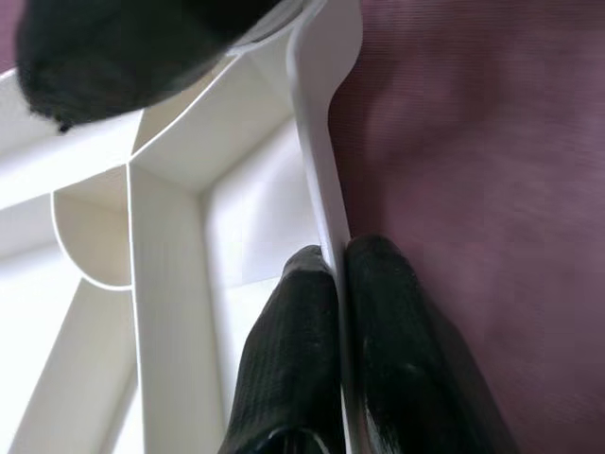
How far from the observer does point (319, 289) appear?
0.071 metres

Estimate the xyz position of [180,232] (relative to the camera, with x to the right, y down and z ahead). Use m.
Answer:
(-0.051, 0.004, 0.155)

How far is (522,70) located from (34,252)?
0.777ft

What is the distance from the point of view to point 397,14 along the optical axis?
15.0 centimetres

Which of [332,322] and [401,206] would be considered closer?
[332,322]

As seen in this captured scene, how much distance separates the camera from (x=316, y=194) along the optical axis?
0.086m

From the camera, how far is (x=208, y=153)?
15.3 cm

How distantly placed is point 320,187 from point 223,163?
8.4cm

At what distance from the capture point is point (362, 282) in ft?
0.233

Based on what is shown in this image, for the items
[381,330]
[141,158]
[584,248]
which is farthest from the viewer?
[141,158]

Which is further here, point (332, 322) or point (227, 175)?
point (227, 175)

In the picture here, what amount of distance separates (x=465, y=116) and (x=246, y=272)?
0.099 meters

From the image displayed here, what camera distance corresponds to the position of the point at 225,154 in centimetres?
15.7

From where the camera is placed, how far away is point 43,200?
0.536 ft

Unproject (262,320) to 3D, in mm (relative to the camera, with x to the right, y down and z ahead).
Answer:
(-8, 17, 68)

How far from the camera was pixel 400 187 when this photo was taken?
13.7cm

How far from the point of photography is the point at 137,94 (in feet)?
0.202

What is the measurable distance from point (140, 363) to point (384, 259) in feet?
0.290

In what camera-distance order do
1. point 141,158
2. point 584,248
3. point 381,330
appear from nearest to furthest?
point 381,330, point 584,248, point 141,158

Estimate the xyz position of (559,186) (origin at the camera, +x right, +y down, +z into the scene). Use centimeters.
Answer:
(7.7, -1.1, 11.8)

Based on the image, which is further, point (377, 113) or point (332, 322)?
point (377, 113)

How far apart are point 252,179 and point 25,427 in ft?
0.427

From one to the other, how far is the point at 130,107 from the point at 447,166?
102mm
